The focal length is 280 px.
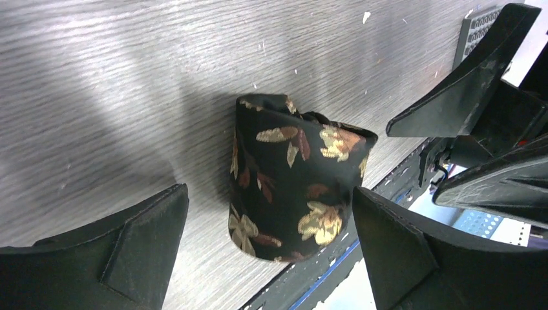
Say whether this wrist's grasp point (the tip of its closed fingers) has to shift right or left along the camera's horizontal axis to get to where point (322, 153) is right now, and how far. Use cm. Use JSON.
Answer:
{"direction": "right", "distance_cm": 2.5}

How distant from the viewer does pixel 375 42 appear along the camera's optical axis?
0.24 m

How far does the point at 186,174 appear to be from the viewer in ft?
0.51

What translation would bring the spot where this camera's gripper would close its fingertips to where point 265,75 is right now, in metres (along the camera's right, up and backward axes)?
(-0.003, 0.067, -0.020)

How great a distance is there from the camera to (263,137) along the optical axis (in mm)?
128

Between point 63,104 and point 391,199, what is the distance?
38.1 cm

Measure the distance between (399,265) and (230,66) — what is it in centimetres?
12.3

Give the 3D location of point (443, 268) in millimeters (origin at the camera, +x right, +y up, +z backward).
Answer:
(42, -28, -69)

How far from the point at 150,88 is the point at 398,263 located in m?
0.12

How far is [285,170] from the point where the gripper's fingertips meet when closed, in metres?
0.03

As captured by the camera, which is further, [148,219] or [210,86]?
[210,86]

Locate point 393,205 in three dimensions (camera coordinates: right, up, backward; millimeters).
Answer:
(46, -19, -108)

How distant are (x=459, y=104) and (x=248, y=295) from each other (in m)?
0.23

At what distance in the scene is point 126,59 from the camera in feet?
0.39

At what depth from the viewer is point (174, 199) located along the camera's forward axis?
0.13 m

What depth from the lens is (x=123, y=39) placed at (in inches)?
4.51

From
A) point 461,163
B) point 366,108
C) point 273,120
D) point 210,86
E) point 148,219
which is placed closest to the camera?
point 148,219

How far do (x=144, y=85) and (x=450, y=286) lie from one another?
134mm

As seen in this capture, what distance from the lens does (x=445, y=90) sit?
208 millimetres

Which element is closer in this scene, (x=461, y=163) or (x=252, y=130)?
(x=252, y=130)

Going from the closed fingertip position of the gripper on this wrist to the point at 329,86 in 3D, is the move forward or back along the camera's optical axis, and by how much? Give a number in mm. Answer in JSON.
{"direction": "forward", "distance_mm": 65}

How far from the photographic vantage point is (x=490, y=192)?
0.16 m

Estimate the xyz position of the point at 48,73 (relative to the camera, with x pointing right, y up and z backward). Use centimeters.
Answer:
(-8.3, 3.1, -10.2)

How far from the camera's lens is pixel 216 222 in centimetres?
18.3

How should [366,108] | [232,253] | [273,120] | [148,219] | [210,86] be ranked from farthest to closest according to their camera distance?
[366,108] > [232,253] > [210,86] > [273,120] > [148,219]

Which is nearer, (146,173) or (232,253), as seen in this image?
(146,173)

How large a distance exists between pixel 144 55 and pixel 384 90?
0.23 meters
